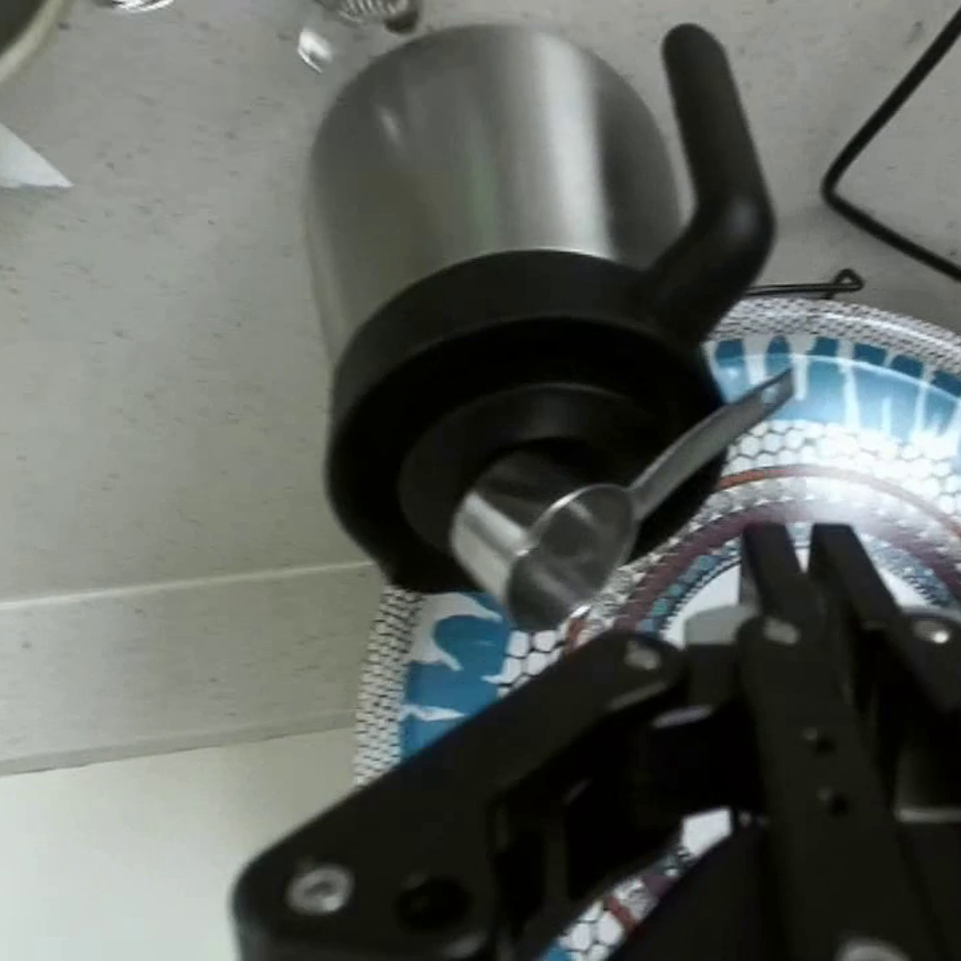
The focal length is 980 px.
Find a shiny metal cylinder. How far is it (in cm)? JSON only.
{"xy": [491, 148], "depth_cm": 32.4}
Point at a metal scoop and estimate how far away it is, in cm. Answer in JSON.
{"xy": [545, 529], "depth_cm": 28.2}
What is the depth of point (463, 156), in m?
0.323
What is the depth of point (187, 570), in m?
0.590
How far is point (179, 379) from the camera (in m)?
0.479
